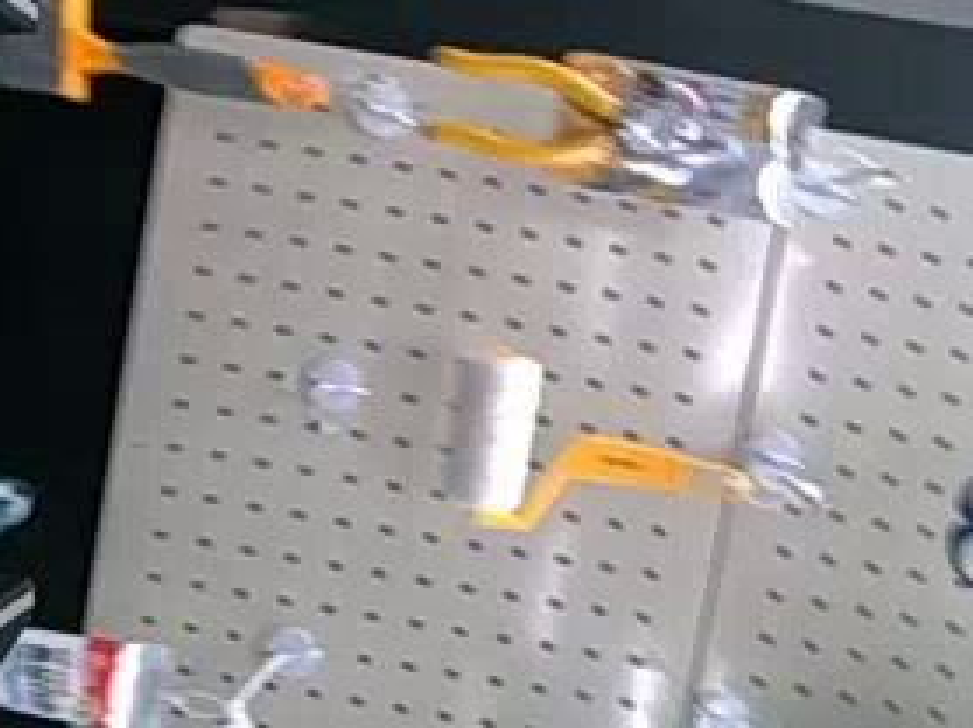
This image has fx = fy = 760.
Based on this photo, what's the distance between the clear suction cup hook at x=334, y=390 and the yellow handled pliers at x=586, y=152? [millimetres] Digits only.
211
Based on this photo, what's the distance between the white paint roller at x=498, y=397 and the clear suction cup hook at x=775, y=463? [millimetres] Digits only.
221
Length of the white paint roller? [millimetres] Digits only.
82
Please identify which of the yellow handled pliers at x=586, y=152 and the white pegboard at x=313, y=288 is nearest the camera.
yellow handled pliers
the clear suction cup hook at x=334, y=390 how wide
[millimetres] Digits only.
40
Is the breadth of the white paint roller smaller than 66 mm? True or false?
True
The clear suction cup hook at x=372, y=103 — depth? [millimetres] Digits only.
464
